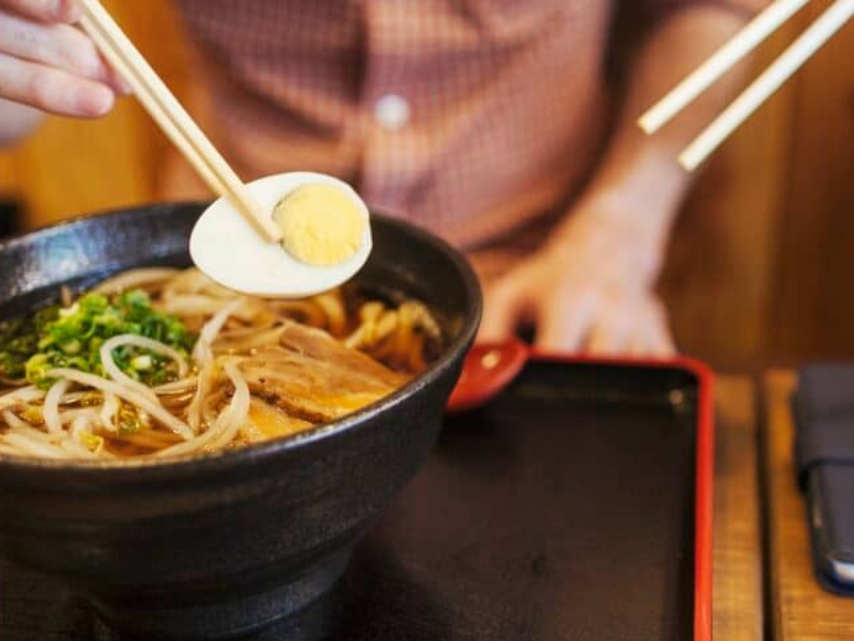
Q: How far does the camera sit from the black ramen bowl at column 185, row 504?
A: 37.5 cm.
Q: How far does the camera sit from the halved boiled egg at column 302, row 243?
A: 47.4 cm.
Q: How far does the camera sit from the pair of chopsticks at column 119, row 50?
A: 46.0 cm.
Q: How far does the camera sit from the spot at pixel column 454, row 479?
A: 51.8 cm.
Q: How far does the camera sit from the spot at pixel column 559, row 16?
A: 81.6 cm.
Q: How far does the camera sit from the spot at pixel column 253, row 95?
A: 80.1 cm.
